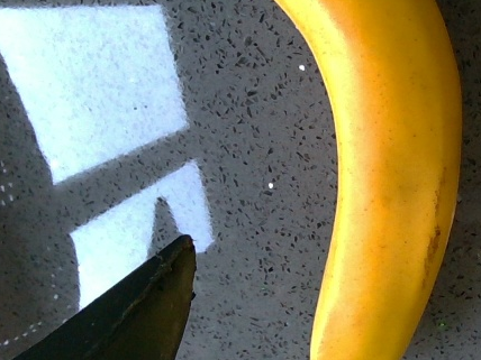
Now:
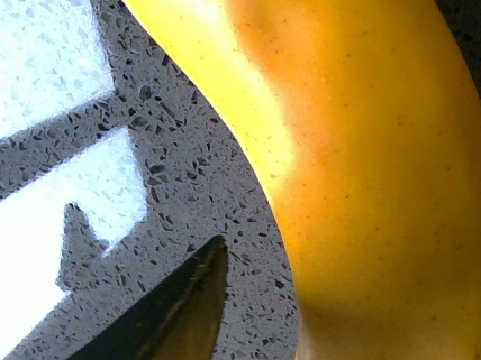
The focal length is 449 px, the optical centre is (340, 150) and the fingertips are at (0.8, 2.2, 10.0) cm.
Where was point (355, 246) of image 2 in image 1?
[367, 87]
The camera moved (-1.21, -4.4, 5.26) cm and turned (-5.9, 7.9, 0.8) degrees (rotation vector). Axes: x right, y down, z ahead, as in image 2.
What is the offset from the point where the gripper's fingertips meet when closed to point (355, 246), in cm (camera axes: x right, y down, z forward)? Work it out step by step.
In image 1: (367, 87)
Lens distortion: small
Without the rotation = (367, 87) rotated by (5.9, -7.9, -0.8) degrees = (304, 39)
Shift in y = 39 - 246 = -207 px
Pixels from centre = 39 - 150 = -111 px
Depth = (focal length * move down - pixels from centre * move ahead) / shift = (449 * (-4.4) - (-111) * 5.26) / (-207) = (-1975.6 - (-583.86)) / (-207) = -1391.74 / (-207) = 6.7 cm
Right of the camera = (x - centre x) * depth / focal length = (355 - 340) * 6.7 / 449 = 0.2 cm
Down from the camera = (y - centre y) * depth / focal length = (246 - 150) * 6.7 / 449 = 1.4 cm
Offset = (right, down, depth) - fingertips = (0.2, 1.4, 6.7) - (0.8, 2.2, 10.0) = (-0.6, -0.8, -3.3) cm
Between the fingers? no
